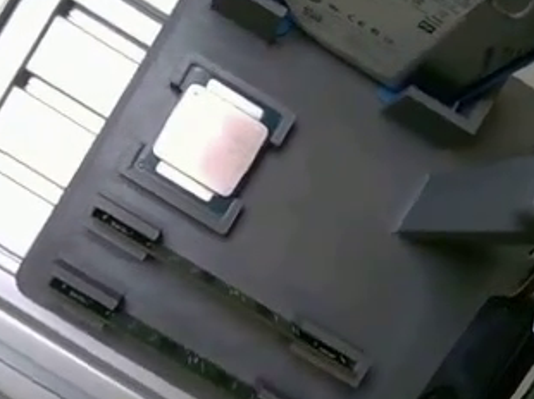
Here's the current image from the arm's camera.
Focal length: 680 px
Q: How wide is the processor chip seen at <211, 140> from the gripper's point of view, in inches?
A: 1.7 in
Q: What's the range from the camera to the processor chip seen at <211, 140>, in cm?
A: 30.4 cm
